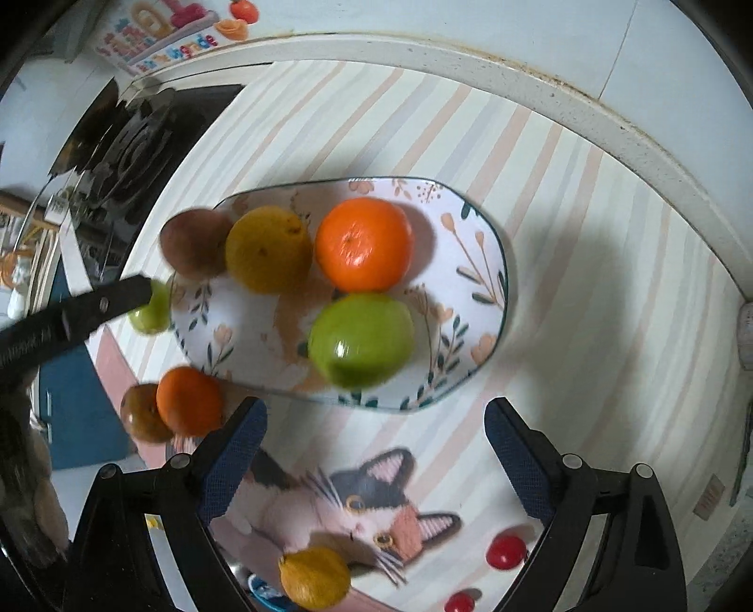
Question: Scanning the photo from top to bottom, which of the green fruit at column 362, row 339 or the orange at column 362, row 245 would you reach first?
[a] the orange
[b] the green fruit
Answer: [a] the orange

Question: If you scatter-plot the objects' pixel coordinates on matplotlib's default y-up axes without inverting them, which of the green fruit at column 362, row 339 or the orange at column 362, row 245 is plotted higher?
[a] the orange
[b] the green fruit
Answer: [b] the green fruit

